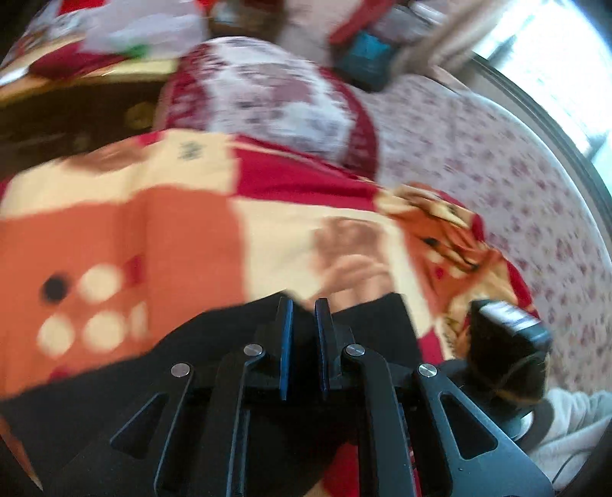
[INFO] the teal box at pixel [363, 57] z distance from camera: 71.9 cm
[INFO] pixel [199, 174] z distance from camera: 23.5 cm
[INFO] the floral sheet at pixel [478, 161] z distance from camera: 49.8 cm
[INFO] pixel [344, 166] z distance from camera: 51.3 cm
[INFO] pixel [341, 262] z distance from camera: 29.5 cm
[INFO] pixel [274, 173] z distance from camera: 30.3 cm
